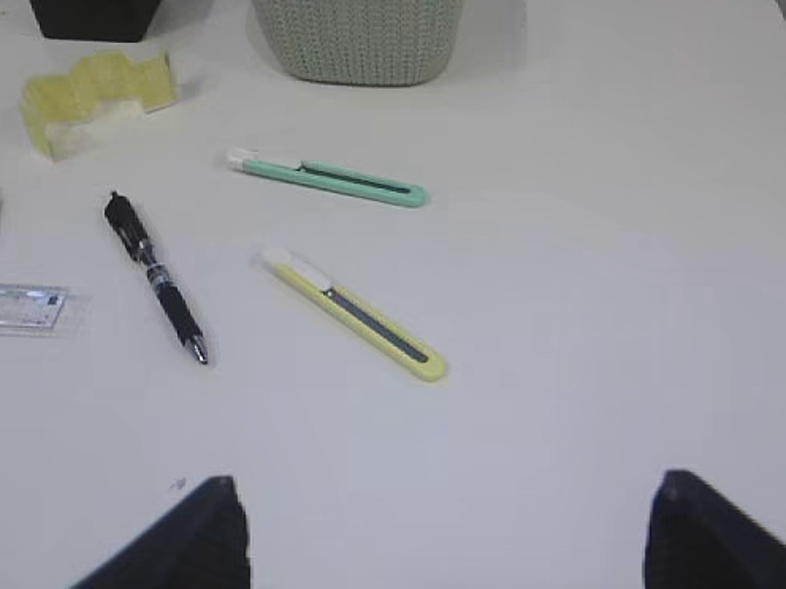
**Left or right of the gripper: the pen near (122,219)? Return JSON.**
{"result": "left"}

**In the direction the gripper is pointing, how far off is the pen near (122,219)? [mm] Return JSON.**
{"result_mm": 346}

